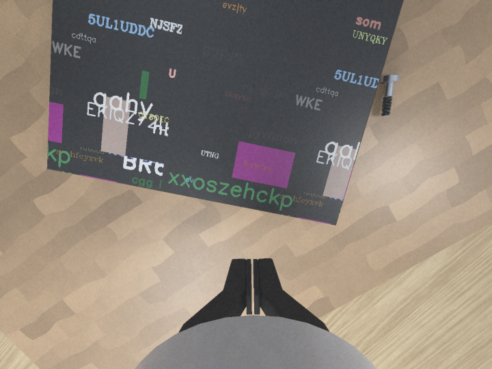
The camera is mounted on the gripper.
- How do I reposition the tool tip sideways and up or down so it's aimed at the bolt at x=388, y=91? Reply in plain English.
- The gripper is lined up with the bolt at x=388, y=91 once it moves 8.8 cm right and 9.9 cm up.
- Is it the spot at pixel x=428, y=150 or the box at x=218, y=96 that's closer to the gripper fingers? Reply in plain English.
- The hand is nearer to either the spot at pixel x=428, y=150 or the box at x=218, y=96, and that one is the box at x=218, y=96.
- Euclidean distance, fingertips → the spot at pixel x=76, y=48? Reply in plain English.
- The gap between the jaw tips and the spot at pixel x=76, y=48 is about 14.5 cm.
